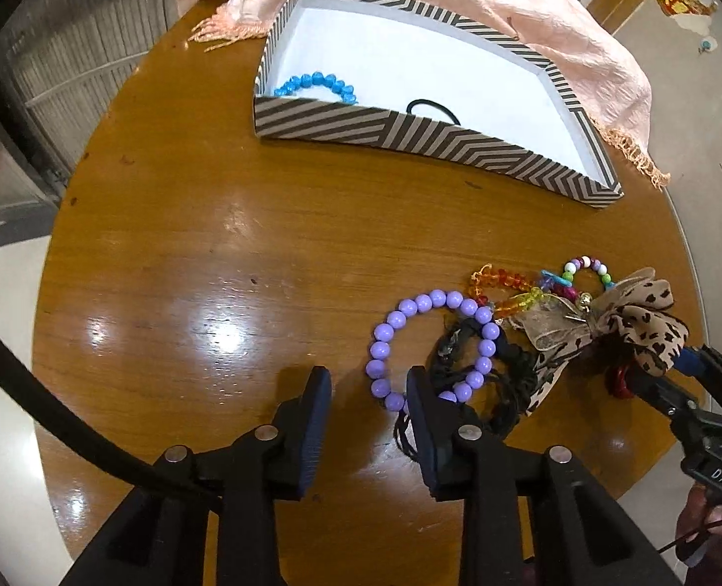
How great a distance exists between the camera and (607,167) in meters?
0.218

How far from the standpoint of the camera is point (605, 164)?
0.220m

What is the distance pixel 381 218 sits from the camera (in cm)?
17.2

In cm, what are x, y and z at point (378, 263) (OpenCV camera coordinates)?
(0.9, -1.6, 16.4)

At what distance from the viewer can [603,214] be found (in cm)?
23.8

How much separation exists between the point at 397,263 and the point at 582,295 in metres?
0.124

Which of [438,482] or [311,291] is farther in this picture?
[311,291]

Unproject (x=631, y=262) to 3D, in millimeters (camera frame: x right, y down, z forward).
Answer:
(295, -35, 234)

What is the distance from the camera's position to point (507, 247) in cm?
18.8

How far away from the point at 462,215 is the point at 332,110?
104 millimetres

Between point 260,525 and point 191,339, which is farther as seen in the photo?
point 191,339

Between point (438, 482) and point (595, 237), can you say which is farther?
point (595, 237)

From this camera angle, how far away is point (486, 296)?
168mm

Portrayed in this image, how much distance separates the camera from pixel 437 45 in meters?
0.241

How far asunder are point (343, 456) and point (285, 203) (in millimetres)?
137

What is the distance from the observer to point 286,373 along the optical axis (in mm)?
139

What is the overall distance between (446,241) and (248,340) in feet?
0.409
